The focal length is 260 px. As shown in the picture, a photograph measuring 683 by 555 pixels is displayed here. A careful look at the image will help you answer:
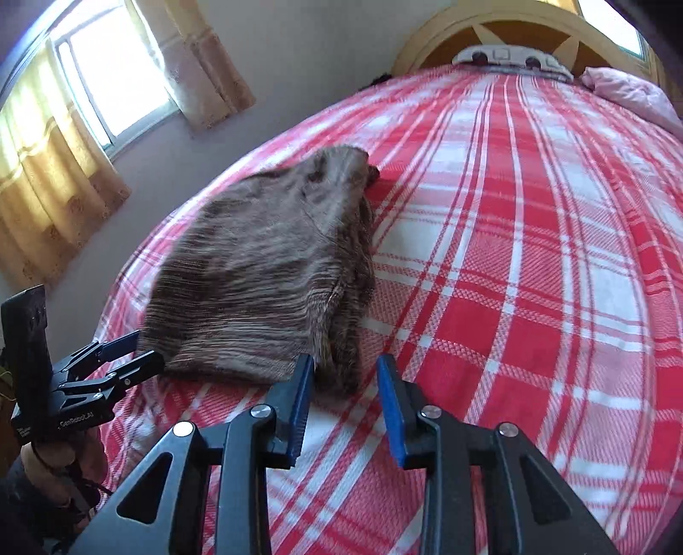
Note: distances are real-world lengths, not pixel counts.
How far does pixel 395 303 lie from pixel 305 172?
7.06 inches

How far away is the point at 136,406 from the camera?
18.6 centimetres

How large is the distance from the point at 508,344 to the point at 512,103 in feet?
2.033

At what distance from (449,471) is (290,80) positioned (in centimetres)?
195.0

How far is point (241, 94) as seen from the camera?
105.1cm

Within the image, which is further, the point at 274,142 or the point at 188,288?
the point at 274,142

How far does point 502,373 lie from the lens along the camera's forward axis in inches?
4.37

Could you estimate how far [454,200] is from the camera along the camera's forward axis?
21.1 centimetres

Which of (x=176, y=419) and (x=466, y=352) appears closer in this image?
(x=466, y=352)

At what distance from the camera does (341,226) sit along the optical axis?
16.1 centimetres

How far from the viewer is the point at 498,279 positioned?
0.479 feet

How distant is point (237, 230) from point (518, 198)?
0.260m

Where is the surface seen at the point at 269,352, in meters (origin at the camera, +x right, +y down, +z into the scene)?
(-0.044, 0.035, 0.148)

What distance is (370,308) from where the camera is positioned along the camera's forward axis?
16.2 centimetres

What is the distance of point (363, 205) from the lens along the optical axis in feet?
0.657

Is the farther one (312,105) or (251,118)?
(312,105)

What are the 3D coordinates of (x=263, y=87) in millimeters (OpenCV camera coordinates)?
(-497, -1257, 1175)

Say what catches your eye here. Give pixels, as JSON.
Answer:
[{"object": "pink pillow", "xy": [627, 93]}, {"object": "curtained window", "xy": [85, 93]}]
